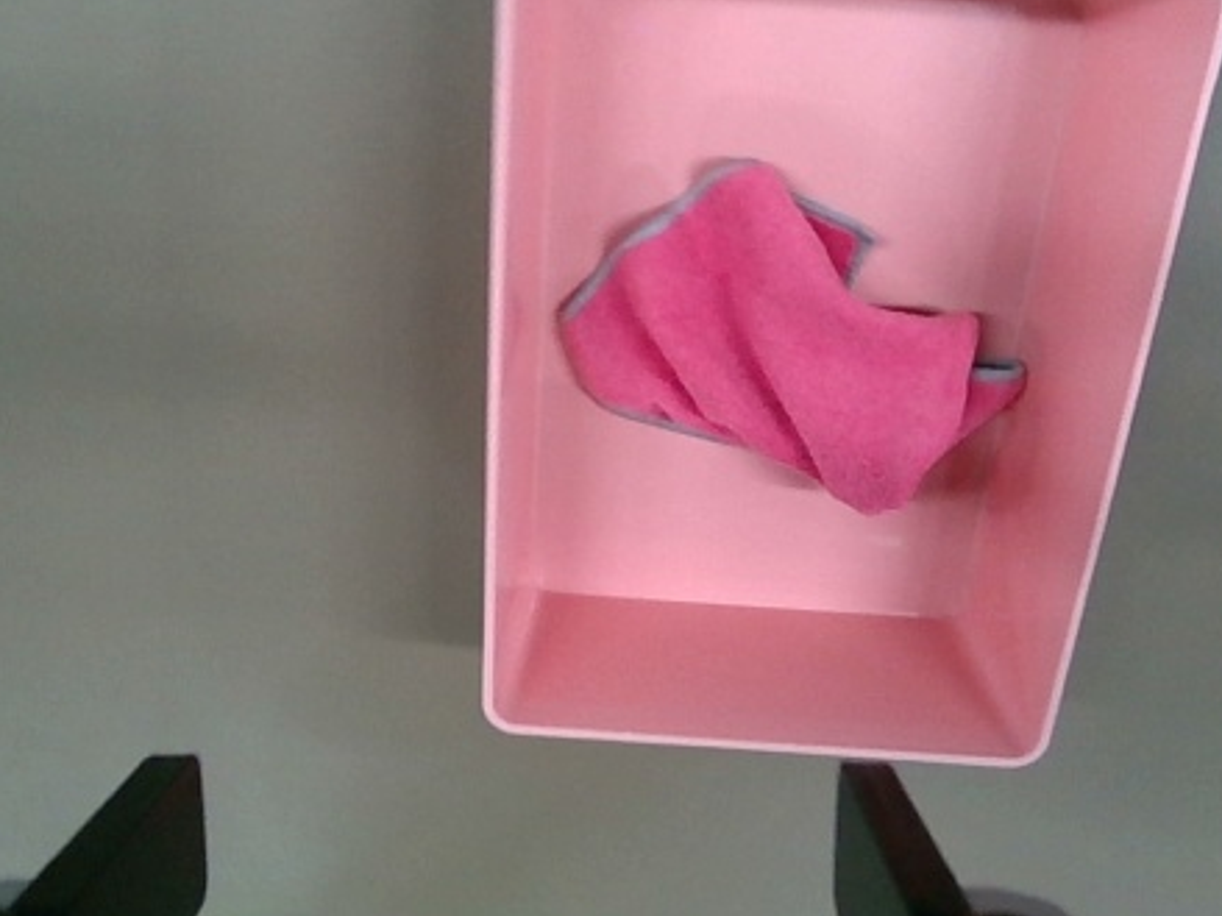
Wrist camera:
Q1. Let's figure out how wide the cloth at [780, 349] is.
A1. 109 mm.

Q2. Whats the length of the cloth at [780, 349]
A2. 165 mm.

